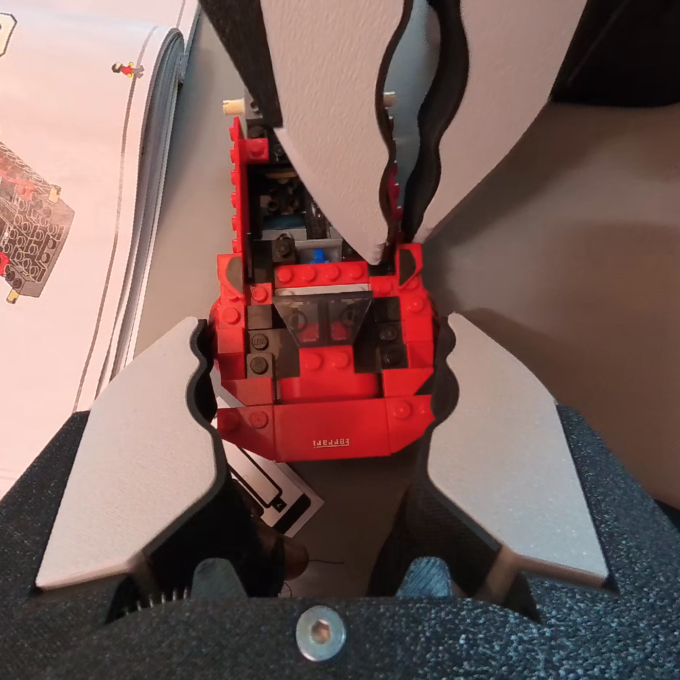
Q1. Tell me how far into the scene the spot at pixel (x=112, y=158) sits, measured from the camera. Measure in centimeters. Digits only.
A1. 14.5

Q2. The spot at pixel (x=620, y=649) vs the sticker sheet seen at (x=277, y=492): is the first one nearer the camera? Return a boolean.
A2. True

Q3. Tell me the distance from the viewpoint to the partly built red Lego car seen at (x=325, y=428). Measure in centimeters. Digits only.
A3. 11.6

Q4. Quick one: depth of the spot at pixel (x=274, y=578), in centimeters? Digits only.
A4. 9.9

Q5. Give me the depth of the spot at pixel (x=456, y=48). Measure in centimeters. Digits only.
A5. 9.1

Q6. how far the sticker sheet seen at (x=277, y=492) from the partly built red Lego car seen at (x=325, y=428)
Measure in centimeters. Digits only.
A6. 4.3

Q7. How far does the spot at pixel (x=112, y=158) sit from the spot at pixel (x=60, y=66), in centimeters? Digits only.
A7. 3.6

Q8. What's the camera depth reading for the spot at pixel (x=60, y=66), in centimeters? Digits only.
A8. 14.2

